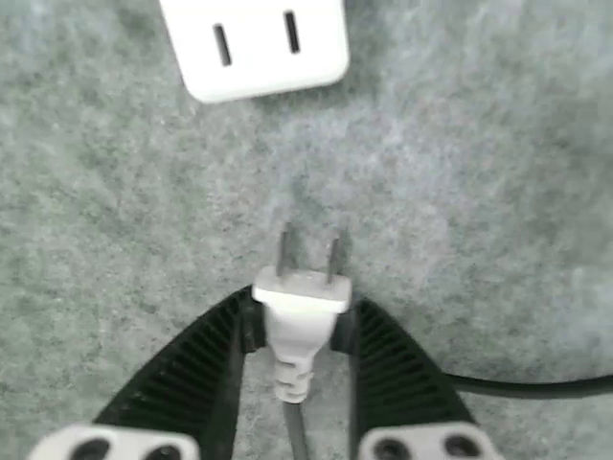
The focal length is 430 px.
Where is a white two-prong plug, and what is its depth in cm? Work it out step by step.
Position in the image: (303, 301)
Edge pixels: (252, 292), (333, 330)
Apparent span = √((333 - 252)² + (330 - 292)²) = 89 px
Physical span ≈ 2.3 cm
Distance = focal length · physical span / apparent span = 430 · 2.3 / 89 = 11.1 cm
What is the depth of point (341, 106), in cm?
9.6
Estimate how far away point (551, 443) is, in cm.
14.1
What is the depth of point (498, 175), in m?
0.101
